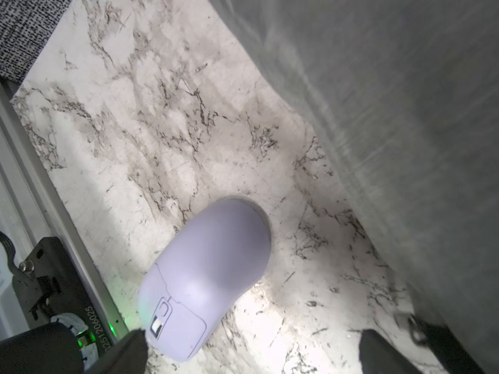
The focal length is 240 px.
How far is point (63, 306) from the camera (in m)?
0.208
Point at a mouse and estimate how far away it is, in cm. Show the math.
Position in the image: (211, 263)
Opposite edges: (167, 244), (234, 302)
Size in pixels = √((234 - 167)² + (302 - 244)²) = 89 px
Physical size ≈ 5.3 cm
Distance from the camera = focal length × physical size / size in pixels = 240 × 5.3 / 89 = 14.3 cm
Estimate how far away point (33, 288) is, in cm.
21.3
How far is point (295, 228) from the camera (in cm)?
15.8
